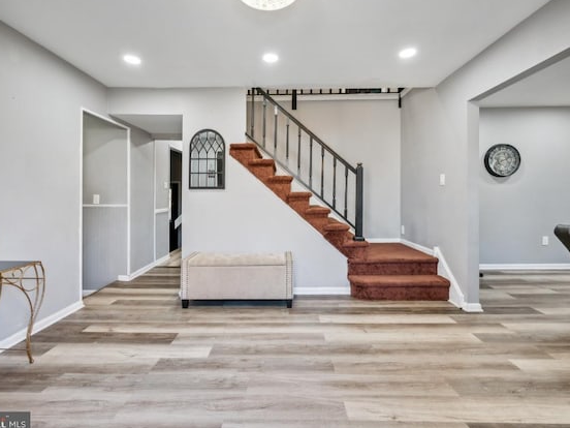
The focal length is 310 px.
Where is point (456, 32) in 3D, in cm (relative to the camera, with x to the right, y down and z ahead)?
(142, -150, 253)

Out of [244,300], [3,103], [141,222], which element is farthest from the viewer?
[141,222]

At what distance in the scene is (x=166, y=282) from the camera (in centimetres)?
431

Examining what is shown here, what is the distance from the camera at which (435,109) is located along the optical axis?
150 inches

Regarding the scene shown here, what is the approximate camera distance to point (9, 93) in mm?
2507

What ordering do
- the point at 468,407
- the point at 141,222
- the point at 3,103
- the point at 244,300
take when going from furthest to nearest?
the point at 141,222, the point at 244,300, the point at 3,103, the point at 468,407

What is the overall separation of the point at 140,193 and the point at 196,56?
259cm

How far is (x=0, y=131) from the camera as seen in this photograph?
2423 mm

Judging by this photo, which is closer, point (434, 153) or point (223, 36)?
point (223, 36)

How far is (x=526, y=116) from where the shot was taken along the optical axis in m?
4.89

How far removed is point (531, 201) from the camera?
16.1ft

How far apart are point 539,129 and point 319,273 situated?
4.32 meters

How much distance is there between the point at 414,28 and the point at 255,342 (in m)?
2.84

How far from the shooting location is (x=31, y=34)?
8.55ft

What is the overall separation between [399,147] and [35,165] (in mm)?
4645

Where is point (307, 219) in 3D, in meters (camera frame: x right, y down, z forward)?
(0.27, 0.07, 3.77)

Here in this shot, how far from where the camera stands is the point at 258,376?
2012 mm

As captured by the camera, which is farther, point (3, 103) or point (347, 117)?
point (347, 117)

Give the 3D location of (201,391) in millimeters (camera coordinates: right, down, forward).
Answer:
(-501, 1070, 1868)

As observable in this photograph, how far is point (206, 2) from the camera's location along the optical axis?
2167 mm

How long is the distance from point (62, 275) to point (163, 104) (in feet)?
7.29

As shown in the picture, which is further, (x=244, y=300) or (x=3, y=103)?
(x=244, y=300)

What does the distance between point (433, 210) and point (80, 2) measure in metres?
3.99
